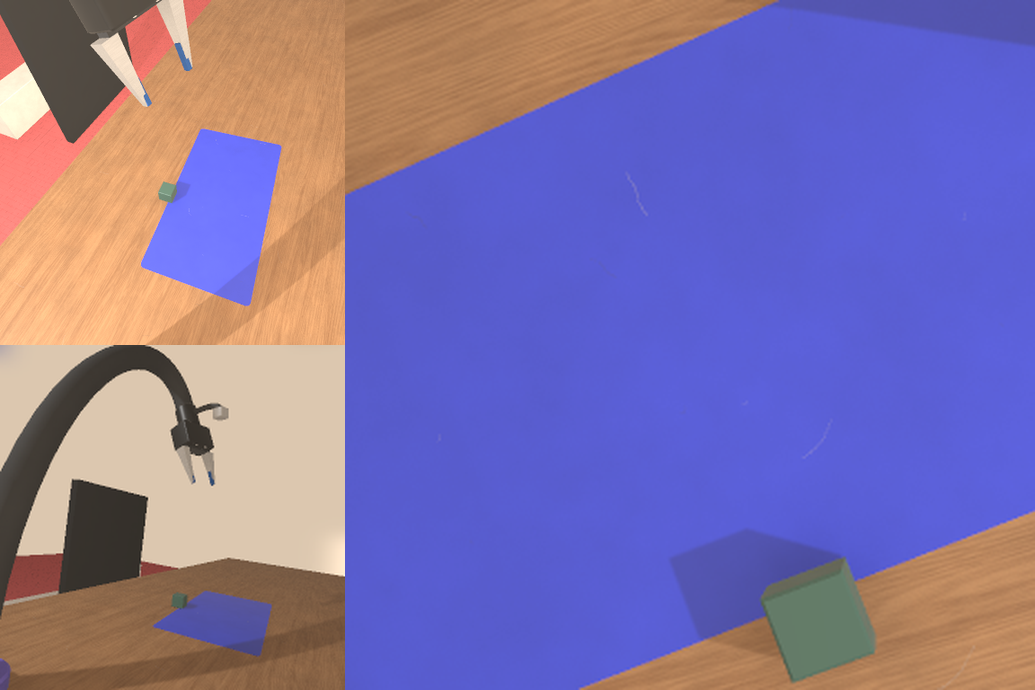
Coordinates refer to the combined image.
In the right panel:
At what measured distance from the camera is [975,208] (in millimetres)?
467

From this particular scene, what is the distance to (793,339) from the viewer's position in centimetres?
47.7

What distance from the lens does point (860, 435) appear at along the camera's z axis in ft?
1.550

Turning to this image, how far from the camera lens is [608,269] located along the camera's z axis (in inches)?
19.26

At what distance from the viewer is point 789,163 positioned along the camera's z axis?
0.479 m

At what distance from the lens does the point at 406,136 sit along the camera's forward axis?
50.4cm

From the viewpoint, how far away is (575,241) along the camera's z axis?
1.613ft
